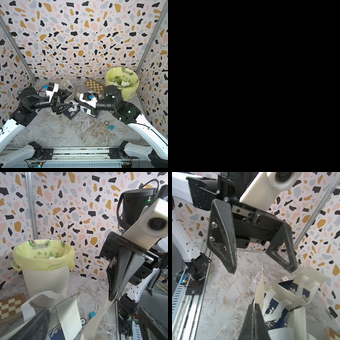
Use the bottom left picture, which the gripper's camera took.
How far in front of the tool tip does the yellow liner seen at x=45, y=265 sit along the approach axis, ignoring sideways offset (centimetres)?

28.2

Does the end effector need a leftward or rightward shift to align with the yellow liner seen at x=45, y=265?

left

